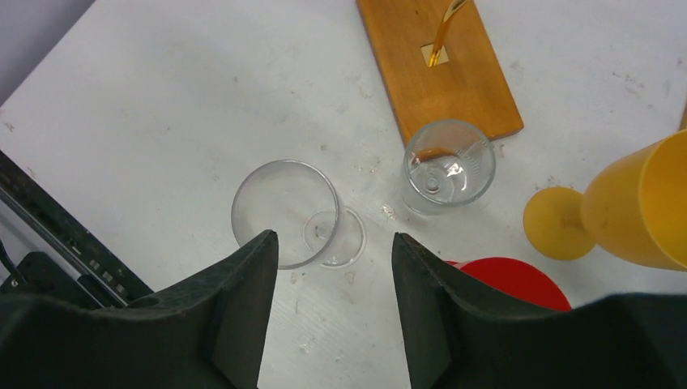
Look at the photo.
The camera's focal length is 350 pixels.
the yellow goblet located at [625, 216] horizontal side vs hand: Right
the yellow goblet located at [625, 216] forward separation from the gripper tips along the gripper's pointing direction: 4.3 cm
